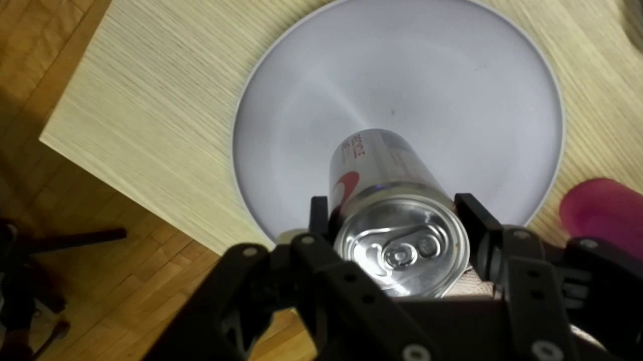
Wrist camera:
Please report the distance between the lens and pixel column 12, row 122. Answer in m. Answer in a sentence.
The estimated depth of pixel column 12, row 122 from the camera is 1.095 m.
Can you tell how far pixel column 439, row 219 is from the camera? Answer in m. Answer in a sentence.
The z-distance from the camera to pixel column 439, row 219 is 0.141 m.
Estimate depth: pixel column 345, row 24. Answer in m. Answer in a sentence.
Pixel column 345, row 24 sits 0.256 m from the camera.
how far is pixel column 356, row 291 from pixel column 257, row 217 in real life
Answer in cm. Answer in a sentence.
The real-world distance between pixel column 257, row 217 and pixel column 356, row 291 is approximately 25.3 cm.
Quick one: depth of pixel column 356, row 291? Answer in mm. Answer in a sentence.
Measured from the camera, pixel column 356, row 291 is 87 mm away.
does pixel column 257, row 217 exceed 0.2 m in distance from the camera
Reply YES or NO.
YES.
